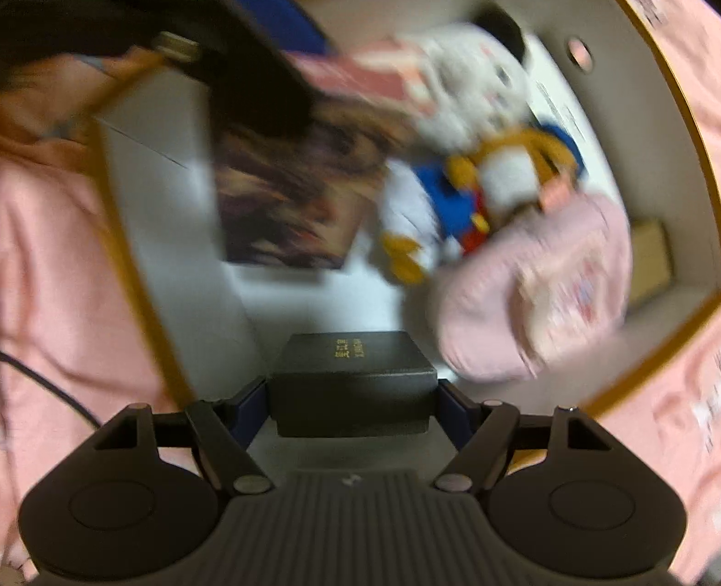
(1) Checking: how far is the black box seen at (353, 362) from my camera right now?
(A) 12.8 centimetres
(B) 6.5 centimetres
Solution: (A) 12.8 centimetres
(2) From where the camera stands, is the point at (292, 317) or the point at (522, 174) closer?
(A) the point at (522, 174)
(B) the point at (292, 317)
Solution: (A) the point at (522, 174)
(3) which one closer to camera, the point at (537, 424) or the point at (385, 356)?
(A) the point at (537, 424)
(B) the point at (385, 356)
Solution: (A) the point at (537, 424)
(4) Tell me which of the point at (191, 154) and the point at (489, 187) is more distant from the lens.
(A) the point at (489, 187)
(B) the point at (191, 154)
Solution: (B) the point at (191, 154)
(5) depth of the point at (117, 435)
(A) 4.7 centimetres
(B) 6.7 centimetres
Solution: (B) 6.7 centimetres
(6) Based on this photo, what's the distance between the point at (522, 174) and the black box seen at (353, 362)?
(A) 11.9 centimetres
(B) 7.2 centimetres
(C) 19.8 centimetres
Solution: (A) 11.9 centimetres
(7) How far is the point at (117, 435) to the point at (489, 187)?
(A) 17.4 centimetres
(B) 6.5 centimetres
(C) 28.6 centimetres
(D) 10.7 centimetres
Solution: (A) 17.4 centimetres
